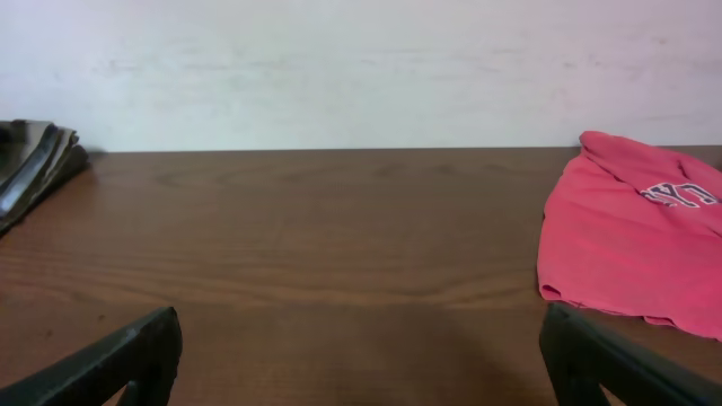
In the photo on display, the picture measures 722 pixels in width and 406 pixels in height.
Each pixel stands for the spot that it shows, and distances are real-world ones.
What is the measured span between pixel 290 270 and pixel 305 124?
0.948ft

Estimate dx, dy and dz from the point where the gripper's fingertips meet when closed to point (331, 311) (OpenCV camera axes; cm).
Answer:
(-2.3, 6.0, 21.9)

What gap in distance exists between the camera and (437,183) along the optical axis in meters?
0.497

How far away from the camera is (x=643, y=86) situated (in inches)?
20.01

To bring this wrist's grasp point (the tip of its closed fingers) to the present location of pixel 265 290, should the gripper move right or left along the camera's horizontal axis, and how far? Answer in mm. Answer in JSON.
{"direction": "left", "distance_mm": 85}

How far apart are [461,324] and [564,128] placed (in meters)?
0.398

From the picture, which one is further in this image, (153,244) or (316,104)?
(316,104)

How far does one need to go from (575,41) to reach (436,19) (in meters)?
0.190

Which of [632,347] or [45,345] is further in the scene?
[45,345]

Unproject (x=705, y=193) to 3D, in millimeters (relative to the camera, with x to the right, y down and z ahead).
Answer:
(391, -9, 407)

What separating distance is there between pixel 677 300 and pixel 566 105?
324 mm

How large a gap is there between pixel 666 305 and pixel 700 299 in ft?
0.101

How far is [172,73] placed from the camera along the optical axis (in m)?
0.555

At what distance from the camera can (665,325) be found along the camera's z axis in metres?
0.289

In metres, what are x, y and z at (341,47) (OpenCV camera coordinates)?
(-0.023, -0.217, 0.515)

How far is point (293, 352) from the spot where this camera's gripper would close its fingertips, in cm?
20.9

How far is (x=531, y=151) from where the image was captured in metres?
0.575

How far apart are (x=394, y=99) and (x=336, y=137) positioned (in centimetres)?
10.8

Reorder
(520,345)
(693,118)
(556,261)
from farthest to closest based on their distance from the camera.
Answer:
(693,118) → (556,261) → (520,345)

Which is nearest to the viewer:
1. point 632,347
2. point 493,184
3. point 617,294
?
point 632,347

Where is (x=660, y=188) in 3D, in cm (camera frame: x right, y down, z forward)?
(35.0, -1.4, 41.9)

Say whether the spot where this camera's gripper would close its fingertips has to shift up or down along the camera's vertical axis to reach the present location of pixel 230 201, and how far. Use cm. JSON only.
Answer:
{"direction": "up", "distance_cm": 3.5}

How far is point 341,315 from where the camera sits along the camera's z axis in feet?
1.021

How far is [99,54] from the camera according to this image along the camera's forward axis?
549 millimetres

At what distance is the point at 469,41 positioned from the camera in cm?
49.6

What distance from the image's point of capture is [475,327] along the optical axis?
0.968 ft
